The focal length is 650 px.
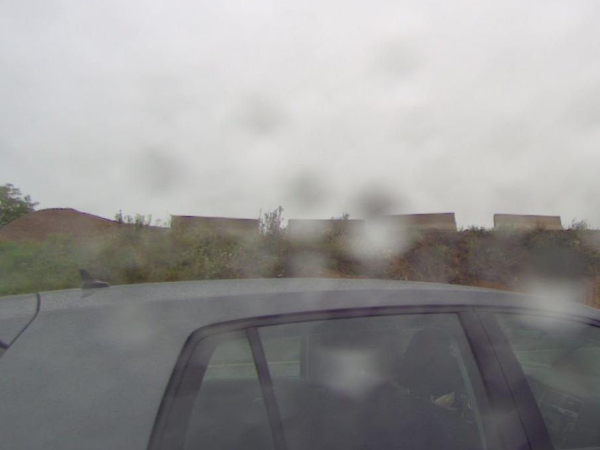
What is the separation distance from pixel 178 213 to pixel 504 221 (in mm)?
13730

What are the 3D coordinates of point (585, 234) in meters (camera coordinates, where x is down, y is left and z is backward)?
(0.34, -12.99, -28.26)

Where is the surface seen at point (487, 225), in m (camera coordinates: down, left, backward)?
(-0.03, -8.40, -28.40)

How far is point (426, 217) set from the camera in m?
29.4

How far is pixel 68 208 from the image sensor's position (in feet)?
114

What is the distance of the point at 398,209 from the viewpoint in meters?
29.3

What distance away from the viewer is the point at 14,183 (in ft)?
213

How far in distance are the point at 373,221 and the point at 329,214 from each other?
2023 millimetres

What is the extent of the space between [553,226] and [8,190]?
5186 cm

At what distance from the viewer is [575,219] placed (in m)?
29.9

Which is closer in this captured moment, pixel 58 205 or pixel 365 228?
pixel 365 228

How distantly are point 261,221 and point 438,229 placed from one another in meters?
8.41

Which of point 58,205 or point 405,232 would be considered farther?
point 58,205

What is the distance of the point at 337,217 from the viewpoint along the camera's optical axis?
27.0 meters

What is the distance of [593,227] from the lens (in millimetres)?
28512

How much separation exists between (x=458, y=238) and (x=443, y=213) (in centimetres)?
235

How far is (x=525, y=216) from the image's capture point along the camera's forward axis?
30.4 m

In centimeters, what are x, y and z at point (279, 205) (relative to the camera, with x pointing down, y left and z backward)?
(-67, 65, -2429)

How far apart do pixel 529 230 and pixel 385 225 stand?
6548 millimetres

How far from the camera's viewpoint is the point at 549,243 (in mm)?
27235
